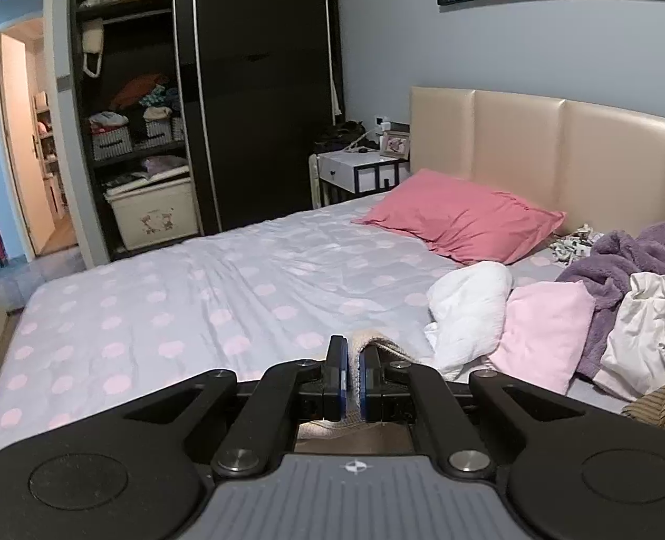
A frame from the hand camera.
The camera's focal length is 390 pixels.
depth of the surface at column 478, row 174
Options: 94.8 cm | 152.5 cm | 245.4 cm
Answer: 152.5 cm
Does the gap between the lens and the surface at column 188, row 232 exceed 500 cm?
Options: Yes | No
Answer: No
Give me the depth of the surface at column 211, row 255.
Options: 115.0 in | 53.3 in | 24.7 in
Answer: 53.3 in
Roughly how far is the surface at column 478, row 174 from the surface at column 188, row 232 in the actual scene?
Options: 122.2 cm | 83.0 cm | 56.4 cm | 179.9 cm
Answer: 179.9 cm
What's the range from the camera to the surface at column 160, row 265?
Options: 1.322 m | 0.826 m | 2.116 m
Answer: 1.322 m
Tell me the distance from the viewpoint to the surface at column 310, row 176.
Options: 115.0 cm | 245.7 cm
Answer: 245.7 cm
